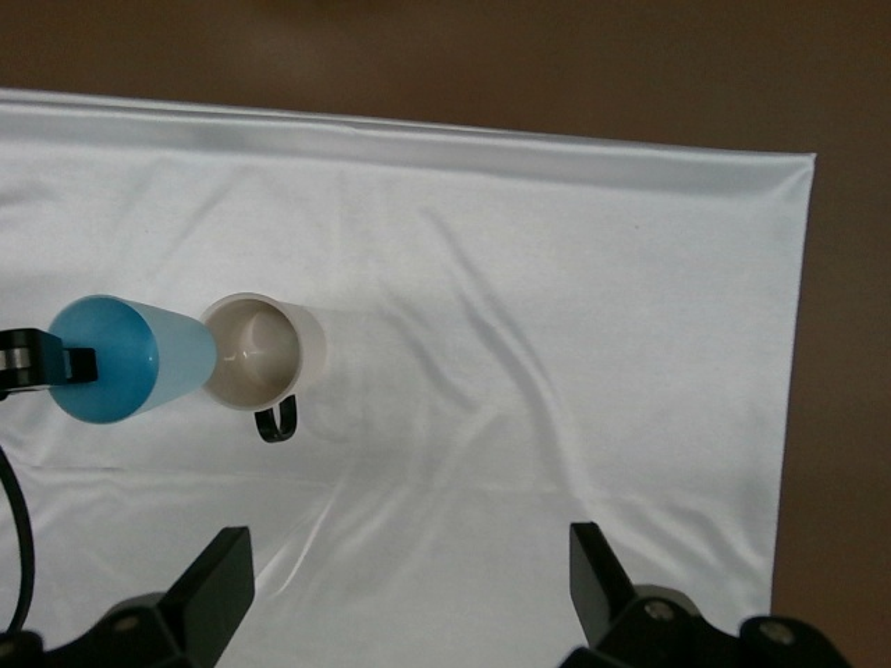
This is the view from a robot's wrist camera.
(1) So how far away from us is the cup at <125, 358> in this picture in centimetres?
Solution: Approximately 30.9 centimetres.
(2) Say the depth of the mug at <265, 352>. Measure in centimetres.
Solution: Approximately 50.6 centimetres.
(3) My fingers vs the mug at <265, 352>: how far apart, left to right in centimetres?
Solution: Left 15.9 centimetres.
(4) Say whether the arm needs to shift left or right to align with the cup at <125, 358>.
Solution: Left.
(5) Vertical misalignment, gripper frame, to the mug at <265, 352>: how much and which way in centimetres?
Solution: Up 0.4 centimetres.
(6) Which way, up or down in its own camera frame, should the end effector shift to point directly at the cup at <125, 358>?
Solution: Up.
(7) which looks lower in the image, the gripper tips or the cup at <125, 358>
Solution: The gripper tips.
